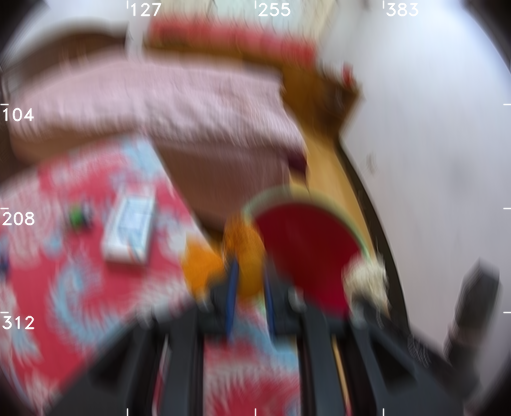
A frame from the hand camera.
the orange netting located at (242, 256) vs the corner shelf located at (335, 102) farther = the corner shelf
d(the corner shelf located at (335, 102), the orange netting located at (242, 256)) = 250cm
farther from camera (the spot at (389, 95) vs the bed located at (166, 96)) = the spot at (389, 95)
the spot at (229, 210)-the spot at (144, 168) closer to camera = the spot at (144, 168)
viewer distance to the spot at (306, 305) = 7cm
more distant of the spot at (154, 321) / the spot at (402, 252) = the spot at (402, 252)
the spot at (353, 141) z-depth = 172cm
